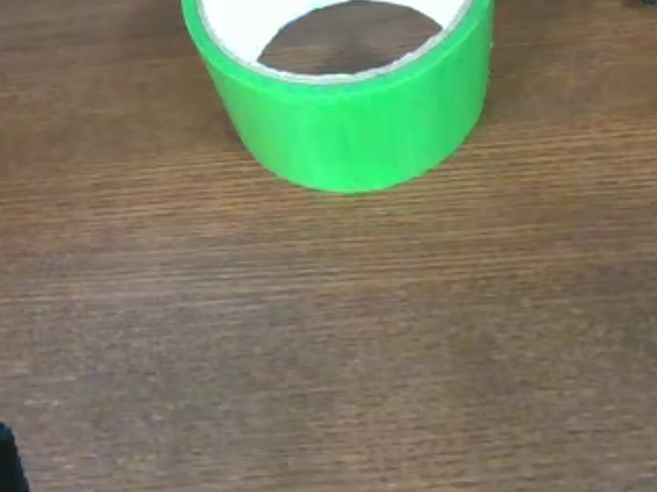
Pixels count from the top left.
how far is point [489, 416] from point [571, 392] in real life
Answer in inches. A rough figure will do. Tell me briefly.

Looks like 1 inch.

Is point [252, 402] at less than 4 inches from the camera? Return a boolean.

false

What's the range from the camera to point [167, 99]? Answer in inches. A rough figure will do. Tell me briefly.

9 inches from the camera.

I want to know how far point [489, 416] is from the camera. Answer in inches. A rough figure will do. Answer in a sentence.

It's about 7 inches away.

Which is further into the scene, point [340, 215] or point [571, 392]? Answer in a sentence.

It would be point [340, 215].

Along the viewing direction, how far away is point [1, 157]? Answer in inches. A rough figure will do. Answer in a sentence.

The camera is 9 inches from point [1, 157].

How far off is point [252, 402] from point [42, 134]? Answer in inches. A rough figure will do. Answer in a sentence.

They're about 5 inches apart.

